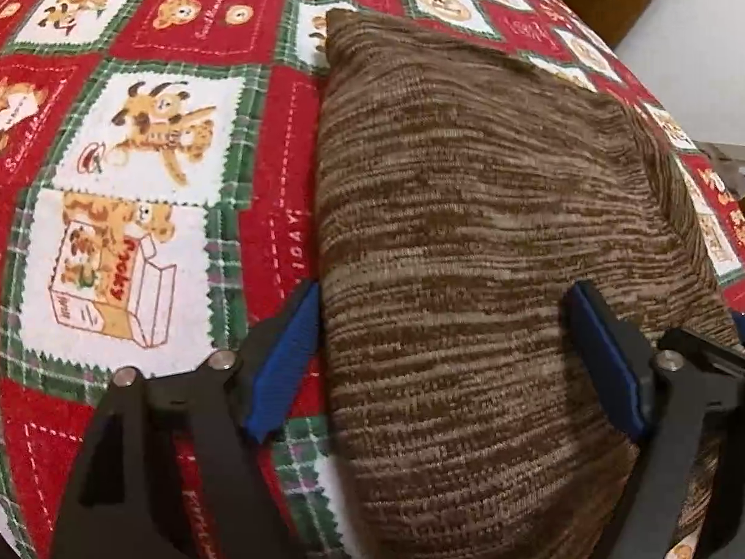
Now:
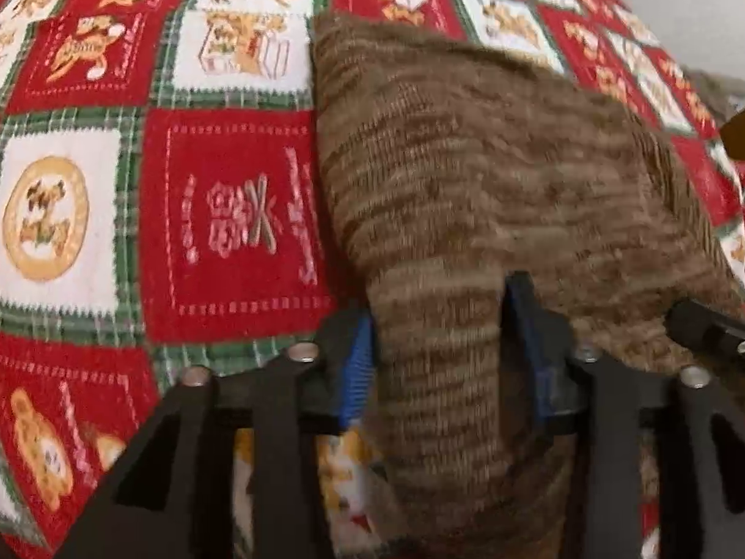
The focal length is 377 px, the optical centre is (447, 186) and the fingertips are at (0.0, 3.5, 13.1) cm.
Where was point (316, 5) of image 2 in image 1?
[232, 165]
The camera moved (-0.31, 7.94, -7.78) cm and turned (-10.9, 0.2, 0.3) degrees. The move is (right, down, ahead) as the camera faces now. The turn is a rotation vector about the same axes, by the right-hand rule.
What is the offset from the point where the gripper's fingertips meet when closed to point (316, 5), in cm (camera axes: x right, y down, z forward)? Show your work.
Match in image 1: (232, 165)
Lens distortion: noticeable, but triangulation still works here
Without the rotation = (232, 165) rotated by (10.9, -0.2, -0.3) degrees = (224, 92)
Parallax in x = 224 - 316 = -92 px
Pixels from centre = 224 - 447 = -223 px
Depth = (focal length × move right - pixels from centre × move ahead) / parallax = (377 × (-0.31) - (-223) × (-7.78)) / (-92) = (-116.87 - 1734.94) / (-92) = -1851.81 / (-92) = 20.1 cm
Right of the camera ≈ -8.0 cm
Down from the camera ≈ -11.1 cm
Offset = (right, down, depth) - fingertips = (-8.0, -11.1, 20.1) - (0.0, 3.5, 13.1) = (-8.0, -14.6, 7.0) cm
Between the fingers? no
